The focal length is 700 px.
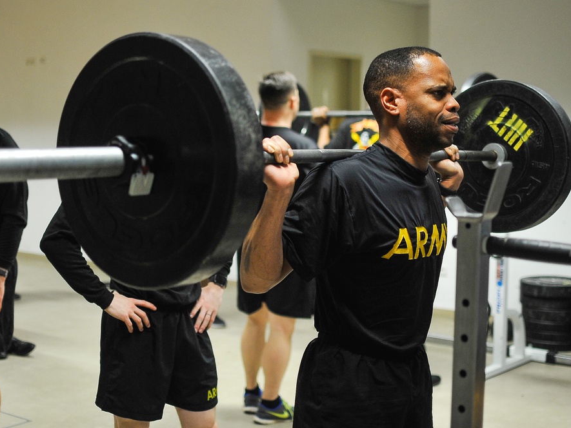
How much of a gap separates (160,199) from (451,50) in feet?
15.5

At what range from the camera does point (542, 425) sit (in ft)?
11.2

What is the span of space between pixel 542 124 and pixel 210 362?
51.5 inches

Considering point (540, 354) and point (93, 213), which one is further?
point (540, 354)

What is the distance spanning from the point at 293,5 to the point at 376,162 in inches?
207

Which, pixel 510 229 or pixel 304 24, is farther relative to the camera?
pixel 304 24

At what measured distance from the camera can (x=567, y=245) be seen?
1477 mm

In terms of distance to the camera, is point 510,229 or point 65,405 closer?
point 510,229

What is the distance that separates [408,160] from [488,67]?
397 centimetres

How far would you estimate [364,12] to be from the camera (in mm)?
7578

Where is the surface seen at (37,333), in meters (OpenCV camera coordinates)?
(-1.82, 0.88, 5.10)

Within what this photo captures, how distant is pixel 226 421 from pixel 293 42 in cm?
425

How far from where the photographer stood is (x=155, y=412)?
210cm

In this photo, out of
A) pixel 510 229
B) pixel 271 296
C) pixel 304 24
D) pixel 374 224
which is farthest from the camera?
pixel 304 24

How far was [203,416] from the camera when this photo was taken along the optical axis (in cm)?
218

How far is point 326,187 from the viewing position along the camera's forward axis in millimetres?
1584

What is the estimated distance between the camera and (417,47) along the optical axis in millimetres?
1686

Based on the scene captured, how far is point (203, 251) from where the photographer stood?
1.13 meters

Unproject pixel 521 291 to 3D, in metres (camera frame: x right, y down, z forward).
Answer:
(1.67, 0.55, 4.93)

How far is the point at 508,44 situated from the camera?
17.2 ft

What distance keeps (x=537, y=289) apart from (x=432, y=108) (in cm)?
353

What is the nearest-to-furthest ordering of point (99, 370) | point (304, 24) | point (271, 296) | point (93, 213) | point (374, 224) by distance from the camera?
1. point (93, 213)
2. point (374, 224)
3. point (271, 296)
4. point (99, 370)
5. point (304, 24)

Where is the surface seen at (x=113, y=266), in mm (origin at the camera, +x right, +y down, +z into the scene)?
(-305, 93, 1237)
